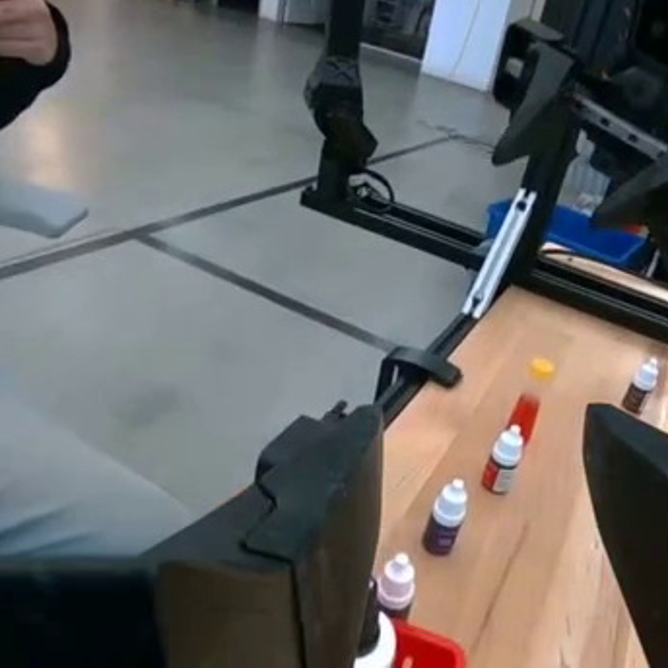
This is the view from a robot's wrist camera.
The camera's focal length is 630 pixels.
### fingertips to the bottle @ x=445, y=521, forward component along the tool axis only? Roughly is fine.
19 centimeters

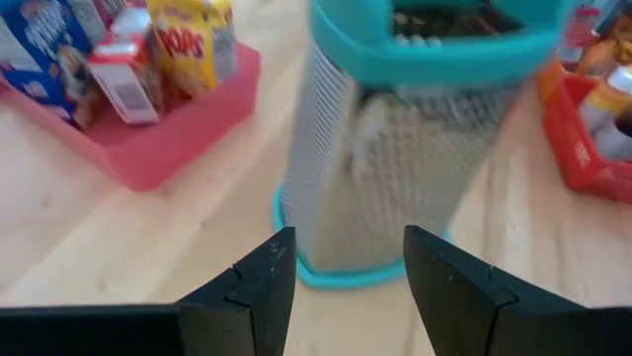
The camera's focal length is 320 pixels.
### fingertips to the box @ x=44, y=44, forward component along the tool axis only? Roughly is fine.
21 centimeters

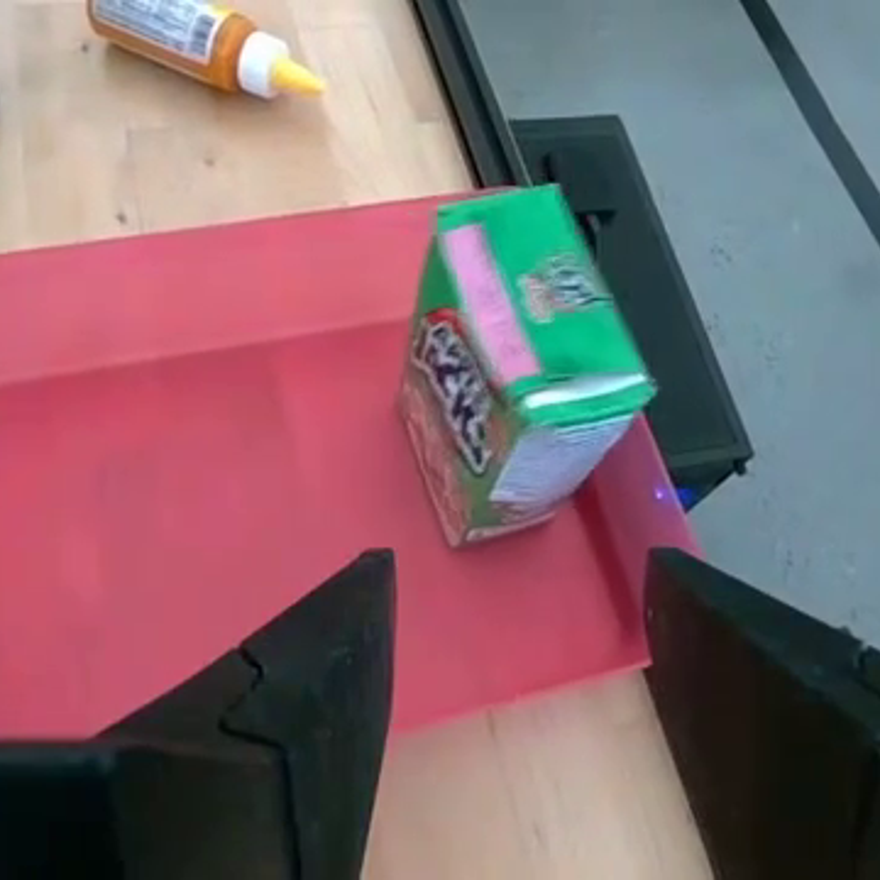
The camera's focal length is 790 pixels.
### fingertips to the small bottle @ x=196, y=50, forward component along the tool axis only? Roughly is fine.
32 centimeters

